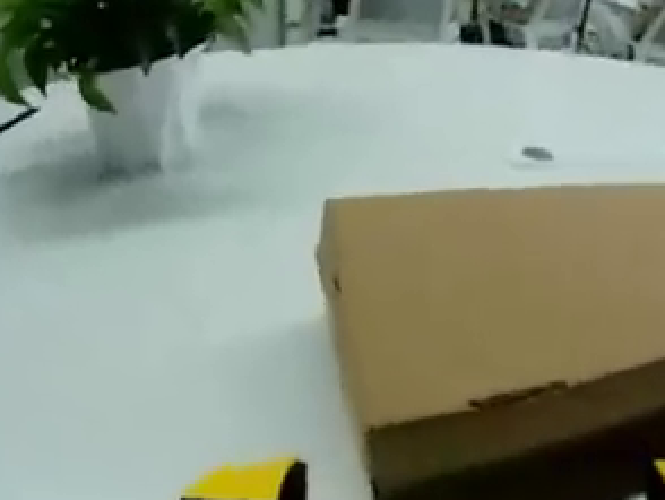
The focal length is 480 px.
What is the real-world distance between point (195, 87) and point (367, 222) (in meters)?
0.368

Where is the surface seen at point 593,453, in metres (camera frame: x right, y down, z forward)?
(0.141, 0.119, 0.226)

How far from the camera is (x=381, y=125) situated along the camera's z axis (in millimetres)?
593

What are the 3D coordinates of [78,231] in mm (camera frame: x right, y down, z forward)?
(-260, -17, 435)

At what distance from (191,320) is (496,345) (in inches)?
8.91

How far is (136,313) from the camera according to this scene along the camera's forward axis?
346 millimetres

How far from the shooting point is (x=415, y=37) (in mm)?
1983

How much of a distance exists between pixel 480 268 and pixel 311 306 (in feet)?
0.481

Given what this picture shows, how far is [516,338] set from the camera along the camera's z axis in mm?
194

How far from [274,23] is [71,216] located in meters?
2.798

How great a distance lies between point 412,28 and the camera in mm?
1960

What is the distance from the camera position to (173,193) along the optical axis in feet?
1.566

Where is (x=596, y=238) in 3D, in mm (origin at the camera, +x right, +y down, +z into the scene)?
(148, -6, 243)

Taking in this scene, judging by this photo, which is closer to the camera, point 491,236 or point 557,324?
point 557,324

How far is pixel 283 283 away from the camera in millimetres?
365

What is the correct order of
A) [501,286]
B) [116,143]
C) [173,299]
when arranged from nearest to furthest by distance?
1. [501,286]
2. [173,299]
3. [116,143]

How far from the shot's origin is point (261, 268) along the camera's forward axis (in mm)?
381

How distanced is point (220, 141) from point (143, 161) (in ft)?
0.325

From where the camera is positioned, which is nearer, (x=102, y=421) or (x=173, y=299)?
(x=102, y=421)

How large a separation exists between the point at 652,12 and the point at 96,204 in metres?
2.977

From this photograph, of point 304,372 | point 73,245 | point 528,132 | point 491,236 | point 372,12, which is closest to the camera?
point 491,236

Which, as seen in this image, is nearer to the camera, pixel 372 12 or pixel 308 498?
pixel 308 498

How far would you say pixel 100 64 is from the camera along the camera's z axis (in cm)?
43.5
